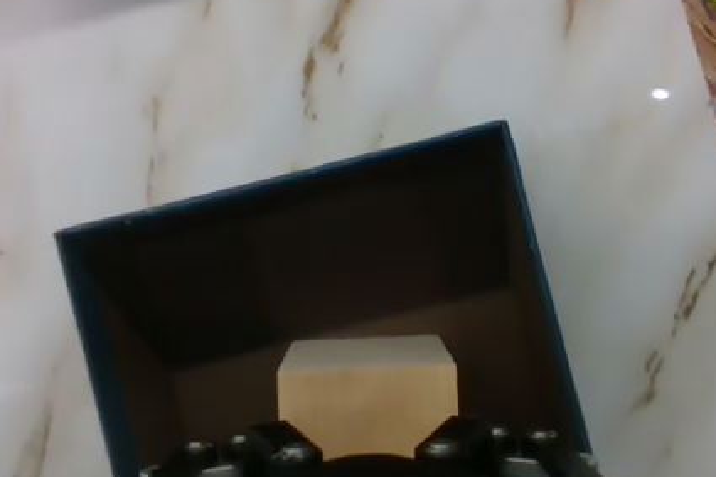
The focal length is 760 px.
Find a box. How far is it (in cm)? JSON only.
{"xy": [374, 245], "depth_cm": 30.7}
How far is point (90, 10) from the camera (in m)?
0.307
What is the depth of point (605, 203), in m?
0.310
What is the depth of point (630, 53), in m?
0.308
